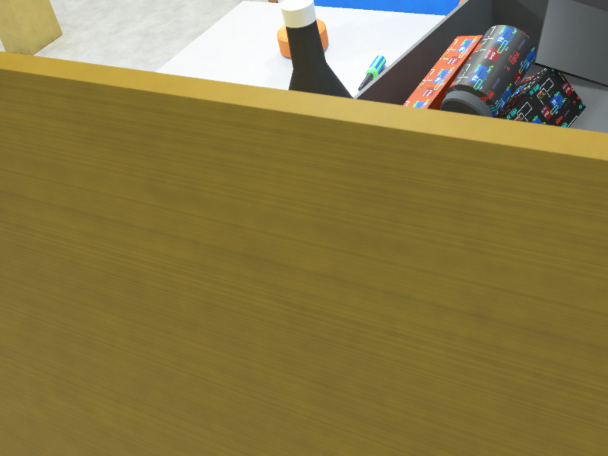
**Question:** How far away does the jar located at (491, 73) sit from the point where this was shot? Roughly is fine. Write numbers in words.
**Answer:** ninety centimetres

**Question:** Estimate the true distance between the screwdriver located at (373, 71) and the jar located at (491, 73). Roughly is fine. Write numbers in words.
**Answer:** thirty-four centimetres

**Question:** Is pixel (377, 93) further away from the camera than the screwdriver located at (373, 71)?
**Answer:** no

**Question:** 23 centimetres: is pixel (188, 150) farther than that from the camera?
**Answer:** yes

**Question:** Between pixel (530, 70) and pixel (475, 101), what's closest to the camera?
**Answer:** pixel (475, 101)

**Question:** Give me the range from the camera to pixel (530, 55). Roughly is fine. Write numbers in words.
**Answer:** ninety-three centimetres

